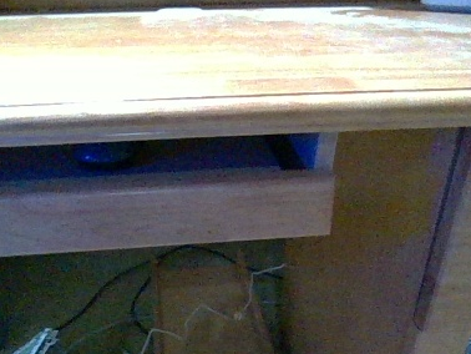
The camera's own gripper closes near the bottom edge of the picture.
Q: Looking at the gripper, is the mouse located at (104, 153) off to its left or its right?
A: left
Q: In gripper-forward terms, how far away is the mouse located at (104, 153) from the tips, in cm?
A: around 25.7 cm
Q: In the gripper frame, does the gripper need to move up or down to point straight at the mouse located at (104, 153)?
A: down
